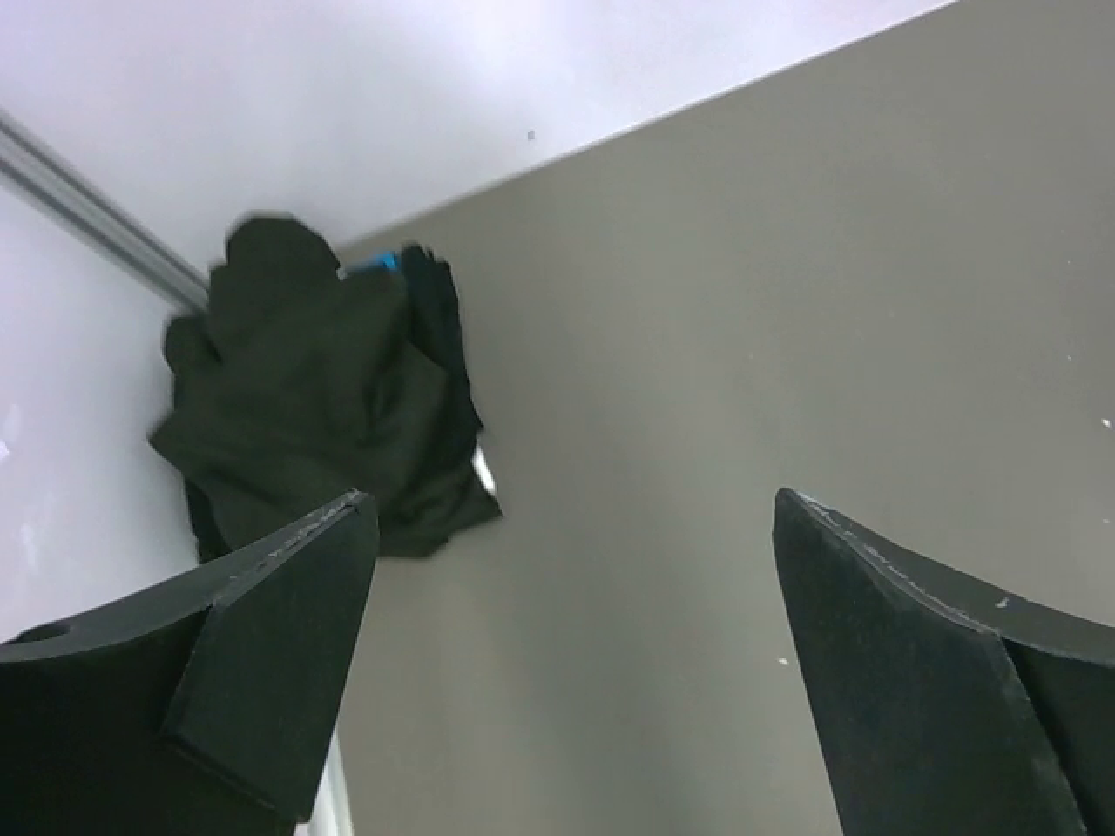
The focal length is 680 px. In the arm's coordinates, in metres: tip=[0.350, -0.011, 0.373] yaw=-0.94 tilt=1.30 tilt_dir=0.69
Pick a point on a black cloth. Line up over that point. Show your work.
Black cloth: pixel (323, 387)
Spot straight below the gripper: (675, 656)
Offset right in the image: about -0.217 m
Offset up in the image: about 0.162 m
Image right, in the arm's axes = (cos(yaw), sin(yaw)) = (cos(-0.94), sin(-0.94)) = (0.590, -0.808)
Image up, in the arm's axes = (-sin(yaw), cos(yaw)) = (0.808, 0.590)
Move = offset right * image right + offset up * image up = -0.217 * (0.590, -0.808) + 0.162 * (0.808, 0.590) = (0.003, 0.271) m
Goal = tip + move = (0.350, -0.011) + (0.003, 0.271) = (0.353, 0.260) m
Distance to move = sqrt(0.003^2 + 0.271^2) = 0.271 m
Already lined up (within 0.02 m)? 0.271 >= 0.02, so no
